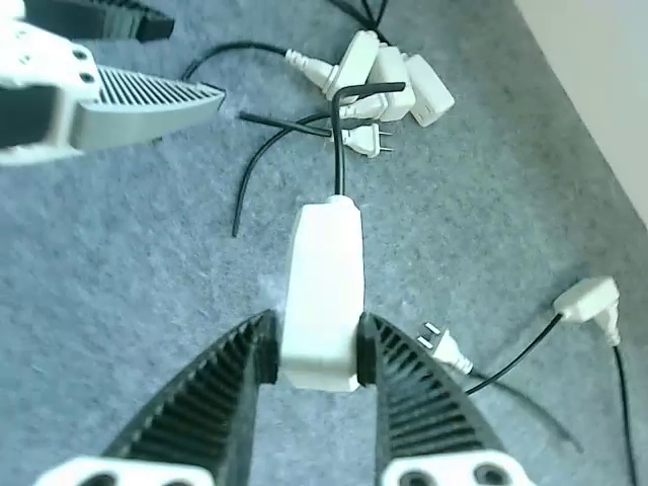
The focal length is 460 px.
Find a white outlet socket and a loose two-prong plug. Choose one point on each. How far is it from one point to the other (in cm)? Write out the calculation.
White outlet socket: pixel (324, 289), depth ≈ 13.8 cm
Loose two-prong plug: pixel (365, 142), depth ≈ 33.7 cm
Offset across the image ≈ 9.2 cm
Depth offset = 33.7 - 13.8 = 19.9 cm
Distance = √(offset across the image² + depth offset²) = √(9.2² + 19.9²) = 21.9 cm
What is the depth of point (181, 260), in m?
0.29
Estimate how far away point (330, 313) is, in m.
0.13
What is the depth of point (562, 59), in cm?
42.0
